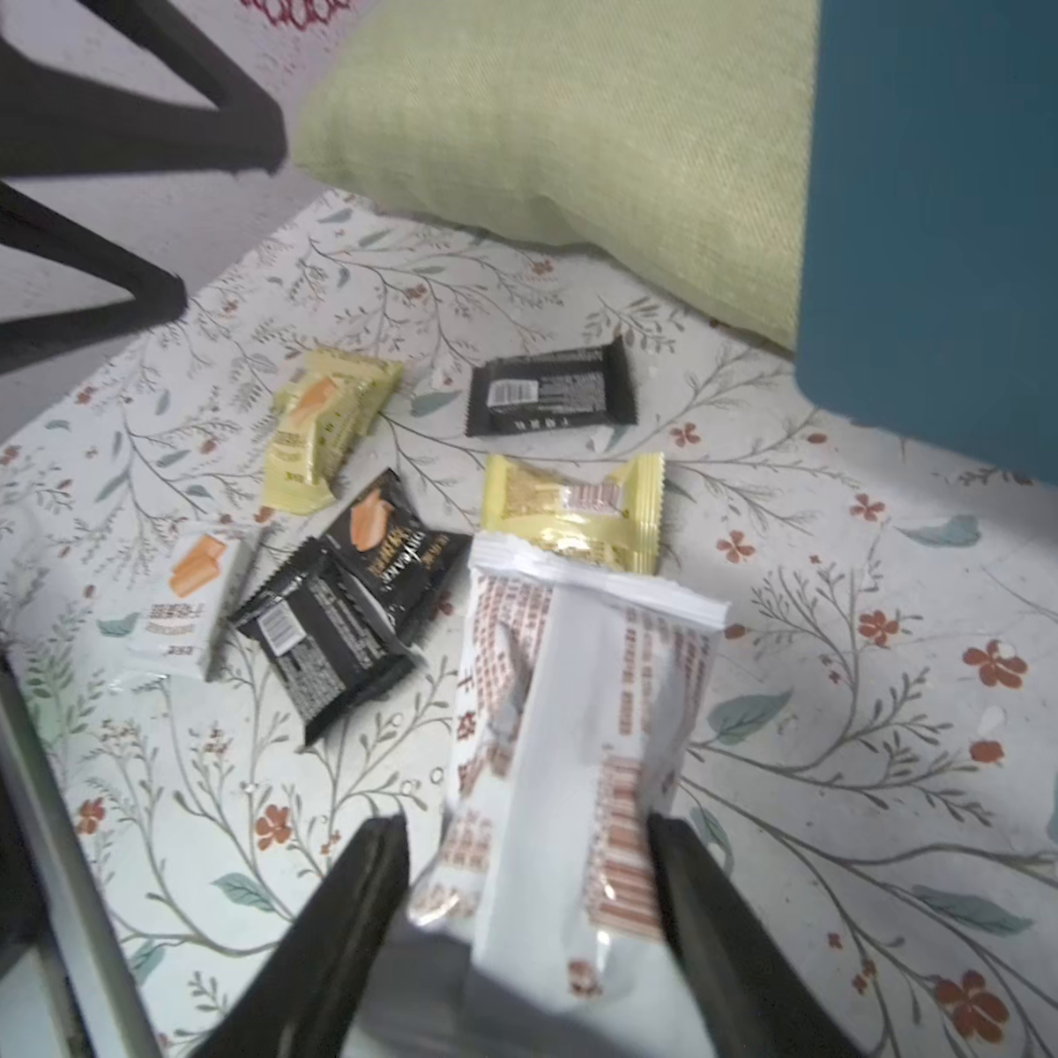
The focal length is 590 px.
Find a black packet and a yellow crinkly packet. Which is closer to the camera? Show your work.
Black packet: pixel (551, 391), depth ≈ 30.7 cm
Yellow crinkly packet: pixel (598, 523), depth ≈ 24.2 cm
Compare the depths: 24.2 < 30.7
Answer: yellow crinkly packet
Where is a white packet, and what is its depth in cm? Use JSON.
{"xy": [586, 651], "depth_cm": 10.1}
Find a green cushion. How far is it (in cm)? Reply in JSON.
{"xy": [610, 122], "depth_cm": 26.0}
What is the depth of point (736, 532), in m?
0.26
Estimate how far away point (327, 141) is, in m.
0.40
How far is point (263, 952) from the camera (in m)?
0.21
